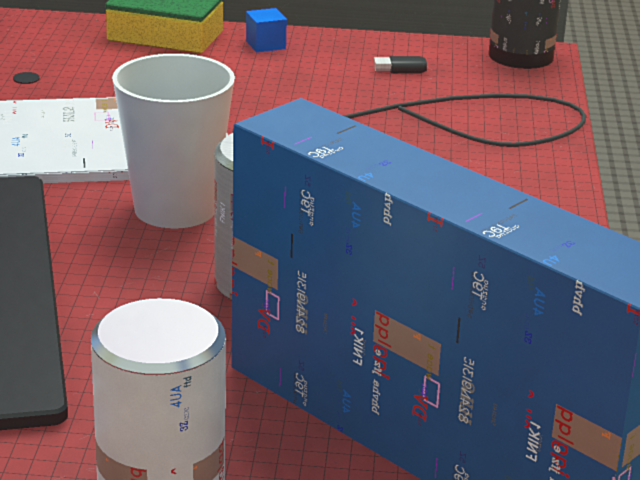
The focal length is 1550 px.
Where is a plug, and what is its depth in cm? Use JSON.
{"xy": [401, 64], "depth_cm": 145.2}
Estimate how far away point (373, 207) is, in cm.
86.9
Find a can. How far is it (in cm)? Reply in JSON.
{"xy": [159, 392], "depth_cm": 82.8}
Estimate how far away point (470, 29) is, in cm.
179.9
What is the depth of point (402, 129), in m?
1.351
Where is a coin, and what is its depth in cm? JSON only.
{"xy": [26, 78], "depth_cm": 141.5}
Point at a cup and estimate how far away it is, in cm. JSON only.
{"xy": [173, 134], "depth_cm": 113.1}
